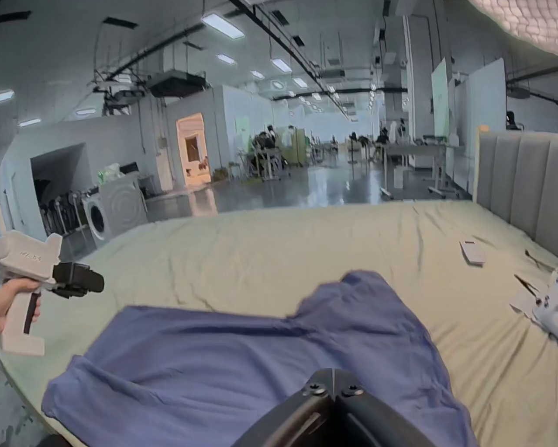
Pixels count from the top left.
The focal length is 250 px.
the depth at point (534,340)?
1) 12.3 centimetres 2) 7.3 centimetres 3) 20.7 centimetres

3)

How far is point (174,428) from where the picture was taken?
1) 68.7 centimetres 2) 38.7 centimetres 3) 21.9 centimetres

3)

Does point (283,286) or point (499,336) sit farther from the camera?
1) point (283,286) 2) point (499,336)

1)

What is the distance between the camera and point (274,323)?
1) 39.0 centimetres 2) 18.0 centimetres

1)

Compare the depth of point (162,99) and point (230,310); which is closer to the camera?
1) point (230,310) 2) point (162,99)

1)

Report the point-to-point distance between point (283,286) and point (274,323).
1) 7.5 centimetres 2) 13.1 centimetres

2)

